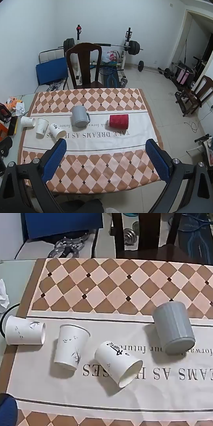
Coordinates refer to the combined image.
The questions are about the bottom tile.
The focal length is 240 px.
the grey mug at (173,332) span across - 85 millimeters
the grey mug at (173,332) depth - 537 millimeters
longest extent of the grey mug at (173,332) - 133 millimeters
breadth of the white paper cup at (25,330) - 64 millimeters
